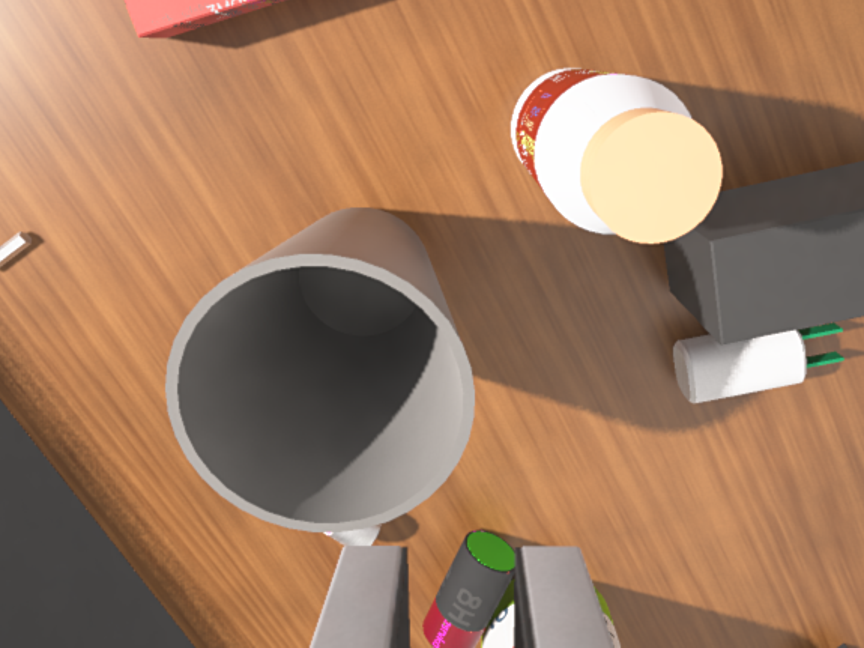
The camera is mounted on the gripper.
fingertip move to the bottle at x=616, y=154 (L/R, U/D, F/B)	Right by 3.5 cm; up by 6.5 cm; forward by 6.9 cm
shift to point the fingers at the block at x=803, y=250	Right by 10.8 cm; up by 3.0 cm
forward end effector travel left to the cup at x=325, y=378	14.5 cm
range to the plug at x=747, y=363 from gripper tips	20.3 cm
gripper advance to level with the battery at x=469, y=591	16.8 cm
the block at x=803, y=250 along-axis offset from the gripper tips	13.0 cm
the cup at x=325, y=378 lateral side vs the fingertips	Left
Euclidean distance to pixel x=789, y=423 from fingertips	24.8 cm
